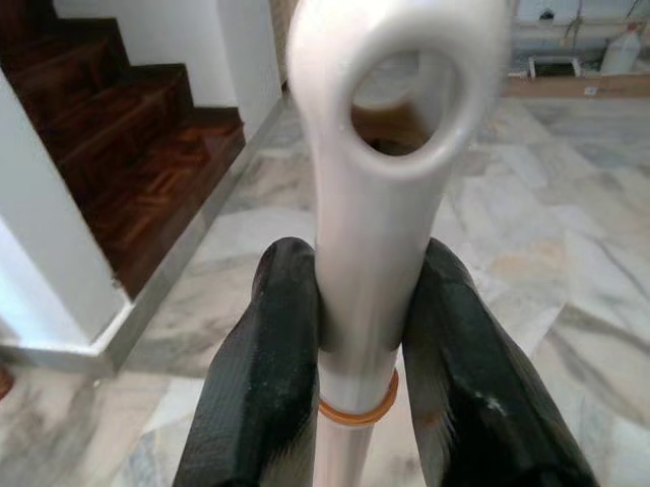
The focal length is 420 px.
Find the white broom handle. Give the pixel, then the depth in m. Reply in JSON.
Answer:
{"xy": [371, 202], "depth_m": 0.063}

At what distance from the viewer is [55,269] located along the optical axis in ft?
2.650

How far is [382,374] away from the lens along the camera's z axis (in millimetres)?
99

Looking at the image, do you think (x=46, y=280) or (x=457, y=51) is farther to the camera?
(x=46, y=280)

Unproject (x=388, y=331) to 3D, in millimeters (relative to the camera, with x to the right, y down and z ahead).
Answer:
(12, 18, 86)

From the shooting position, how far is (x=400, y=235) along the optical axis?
0.223ft

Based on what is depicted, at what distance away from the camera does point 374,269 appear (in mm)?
72

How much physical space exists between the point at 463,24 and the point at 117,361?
3.561 feet

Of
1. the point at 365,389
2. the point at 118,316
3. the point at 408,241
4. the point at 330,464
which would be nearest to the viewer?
the point at 408,241

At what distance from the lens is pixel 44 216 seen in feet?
2.564

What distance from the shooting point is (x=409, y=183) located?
0.203ft

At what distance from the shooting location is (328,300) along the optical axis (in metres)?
0.080

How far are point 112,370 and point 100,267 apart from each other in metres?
0.246

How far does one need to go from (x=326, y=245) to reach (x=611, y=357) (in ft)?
3.549

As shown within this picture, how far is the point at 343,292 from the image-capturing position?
0.252 ft

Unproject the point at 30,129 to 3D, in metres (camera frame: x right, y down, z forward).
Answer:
(-0.540, -0.206, 0.750)

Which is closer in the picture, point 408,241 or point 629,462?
point 408,241

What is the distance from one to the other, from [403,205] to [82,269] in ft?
3.165
